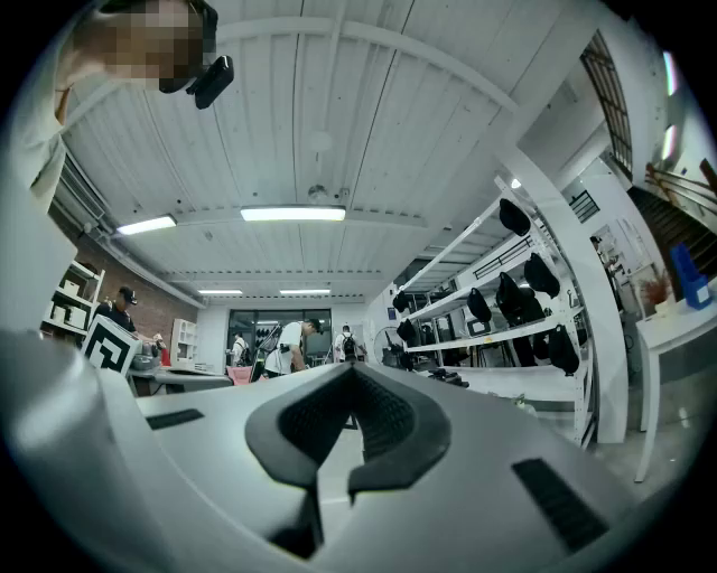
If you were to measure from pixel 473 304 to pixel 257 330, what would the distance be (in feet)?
18.92

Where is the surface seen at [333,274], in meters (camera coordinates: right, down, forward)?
(-0.546, -0.203, 4.099)

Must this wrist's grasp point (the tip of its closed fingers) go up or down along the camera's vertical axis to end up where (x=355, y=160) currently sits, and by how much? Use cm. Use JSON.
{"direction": "up", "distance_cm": 138.5}

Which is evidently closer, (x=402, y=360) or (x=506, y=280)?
(x=506, y=280)

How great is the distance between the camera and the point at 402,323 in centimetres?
227.3

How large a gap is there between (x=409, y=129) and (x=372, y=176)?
0.67m

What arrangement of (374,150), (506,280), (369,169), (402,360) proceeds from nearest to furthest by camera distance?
(506,280) < (374,150) < (369,169) < (402,360)

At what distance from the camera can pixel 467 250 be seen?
1.52m

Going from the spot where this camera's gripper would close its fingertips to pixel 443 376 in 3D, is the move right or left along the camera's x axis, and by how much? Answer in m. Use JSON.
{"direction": "right", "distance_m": 0.461}

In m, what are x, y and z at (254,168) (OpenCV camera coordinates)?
(-1.115, -1.272, 1.500)

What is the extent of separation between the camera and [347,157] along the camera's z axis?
1555 mm

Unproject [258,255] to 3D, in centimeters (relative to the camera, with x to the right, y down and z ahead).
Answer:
(-194.5, -54.7, 309.5)

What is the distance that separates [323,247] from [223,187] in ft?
6.23

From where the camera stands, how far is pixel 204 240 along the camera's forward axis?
2.41 m

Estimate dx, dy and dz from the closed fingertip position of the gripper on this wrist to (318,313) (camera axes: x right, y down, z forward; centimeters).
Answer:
(-125.7, 100.8, 556.5)

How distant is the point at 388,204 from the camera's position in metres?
2.25

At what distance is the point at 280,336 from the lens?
1.95 meters

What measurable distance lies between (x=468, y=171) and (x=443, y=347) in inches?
81.47

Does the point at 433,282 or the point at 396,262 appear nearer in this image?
the point at 433,282

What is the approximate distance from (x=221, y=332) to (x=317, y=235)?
4.73 metres

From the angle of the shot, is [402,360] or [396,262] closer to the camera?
[402,360]

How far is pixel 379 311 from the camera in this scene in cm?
582.3

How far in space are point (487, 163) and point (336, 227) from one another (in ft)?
7.32

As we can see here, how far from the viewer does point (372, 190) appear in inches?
79.25

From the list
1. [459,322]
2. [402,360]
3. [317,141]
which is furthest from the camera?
[459,322]

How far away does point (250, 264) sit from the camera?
131.92 inches

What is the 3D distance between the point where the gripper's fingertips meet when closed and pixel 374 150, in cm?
202.0
